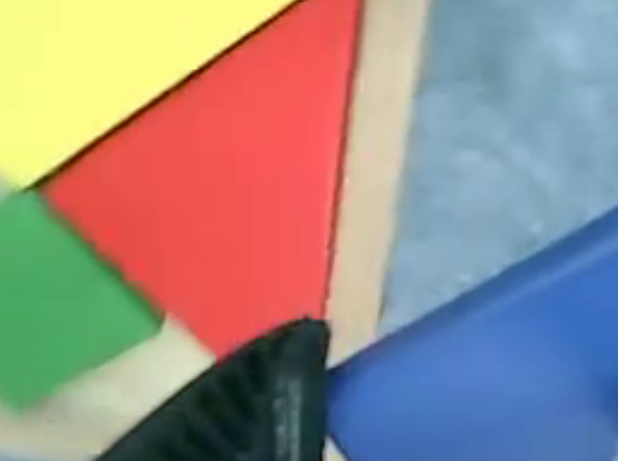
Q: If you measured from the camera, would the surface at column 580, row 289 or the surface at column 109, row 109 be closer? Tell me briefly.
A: The surface at column 580, row 289, by the look of it.
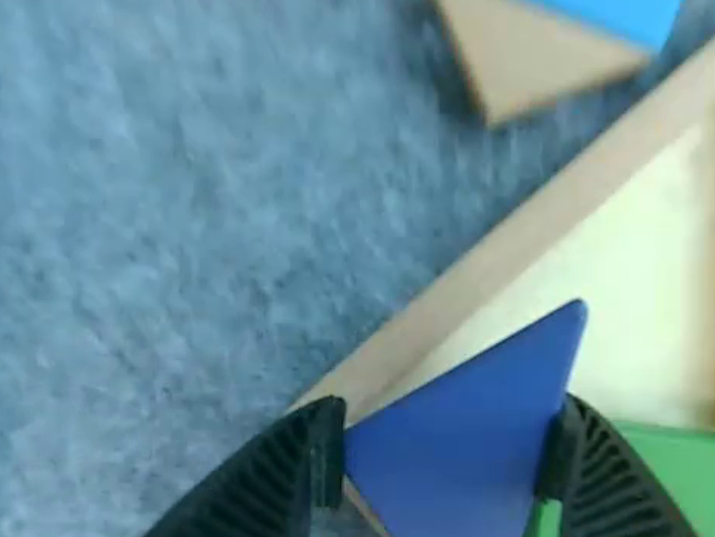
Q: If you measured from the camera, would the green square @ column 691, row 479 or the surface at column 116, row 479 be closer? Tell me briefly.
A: The green square @ column 691, row 479, by the look of it.
